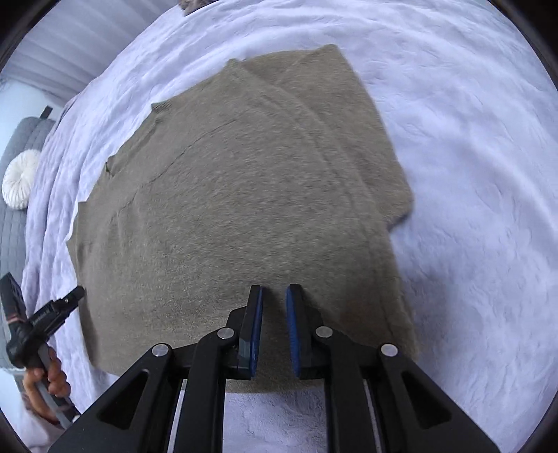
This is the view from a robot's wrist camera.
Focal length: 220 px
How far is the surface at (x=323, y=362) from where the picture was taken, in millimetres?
66
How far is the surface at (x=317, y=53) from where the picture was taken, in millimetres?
128
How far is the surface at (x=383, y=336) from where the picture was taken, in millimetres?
96
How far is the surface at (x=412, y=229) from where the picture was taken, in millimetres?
102
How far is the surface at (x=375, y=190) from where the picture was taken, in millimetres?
111
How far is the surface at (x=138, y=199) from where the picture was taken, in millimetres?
187
